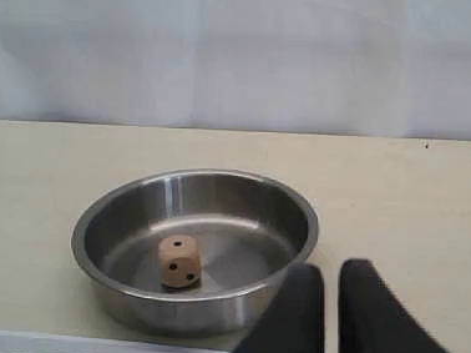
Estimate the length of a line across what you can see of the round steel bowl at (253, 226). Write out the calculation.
Actual size: about 16.2 cm
Edges: (74, 252), (309, 252)
Size in pixels = 309 - 74 = 235 px
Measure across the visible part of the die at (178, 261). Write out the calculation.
Actual size: about 2.8 cm
Edges: (160, 261), (199, 261)
Size in pixels = 199 - 160 = 39 px
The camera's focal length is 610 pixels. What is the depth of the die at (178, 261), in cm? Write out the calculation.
Depth = focal length * actual size / size in pixels = 610 * 2.8 / 39 = 43.8 cm
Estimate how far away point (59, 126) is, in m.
0.714
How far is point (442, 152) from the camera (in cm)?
69.3
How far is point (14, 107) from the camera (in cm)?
71.7
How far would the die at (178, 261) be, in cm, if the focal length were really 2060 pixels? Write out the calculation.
Depth = focal length * actual size / size in pixels = 2060 * 2.8 / 39 = 147.9 cm
